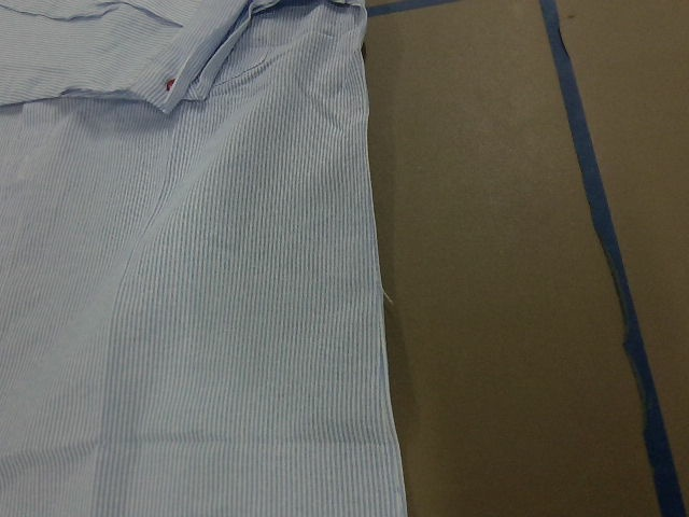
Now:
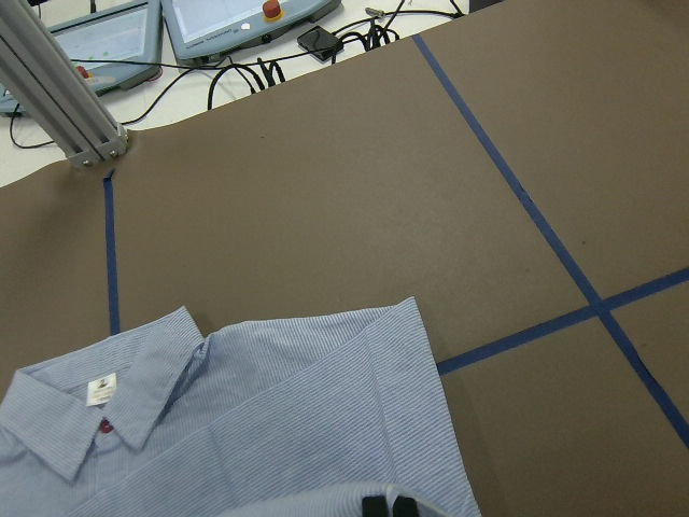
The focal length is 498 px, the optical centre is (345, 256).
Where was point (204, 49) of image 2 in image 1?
out of view
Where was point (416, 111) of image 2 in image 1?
out of view
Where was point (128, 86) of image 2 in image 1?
out of view
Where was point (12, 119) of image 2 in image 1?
out of view
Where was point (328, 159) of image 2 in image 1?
out of view
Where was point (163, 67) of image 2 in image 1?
out of view
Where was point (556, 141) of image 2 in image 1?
out of view
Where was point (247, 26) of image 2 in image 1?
out of view
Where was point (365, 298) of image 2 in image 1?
out of view
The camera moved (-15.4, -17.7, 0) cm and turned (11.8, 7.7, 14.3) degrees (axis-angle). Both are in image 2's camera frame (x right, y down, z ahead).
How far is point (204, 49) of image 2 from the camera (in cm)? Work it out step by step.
In image 1: out of view, so can't triangulate
Depth by eye ≈ 81.5 cm
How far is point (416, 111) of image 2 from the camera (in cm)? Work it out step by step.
In image 1: out of view, so can't triangulate
Depth by eye ≈ 53.9 cm
